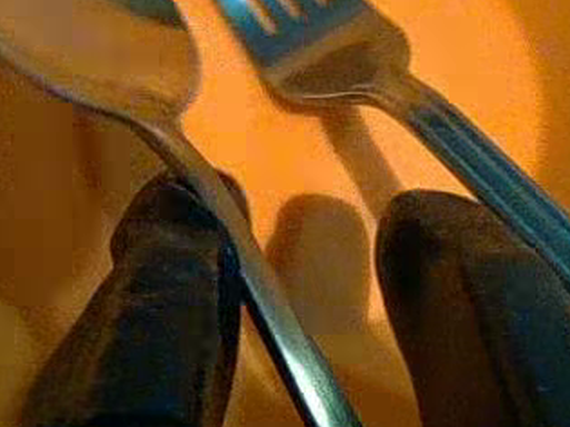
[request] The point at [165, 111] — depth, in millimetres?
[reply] Somewhere near 119 millimetres.
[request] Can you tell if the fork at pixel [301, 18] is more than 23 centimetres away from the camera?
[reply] no
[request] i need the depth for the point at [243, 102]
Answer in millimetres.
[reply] Close to 135 millimetres.
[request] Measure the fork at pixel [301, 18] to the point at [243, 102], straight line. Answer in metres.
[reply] Approximately 0.020 metres.
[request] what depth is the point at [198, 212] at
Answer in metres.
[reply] About 0.089 metres.
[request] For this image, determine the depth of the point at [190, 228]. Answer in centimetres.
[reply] The camera is 8.5 centimetres from the point at [190, 228].
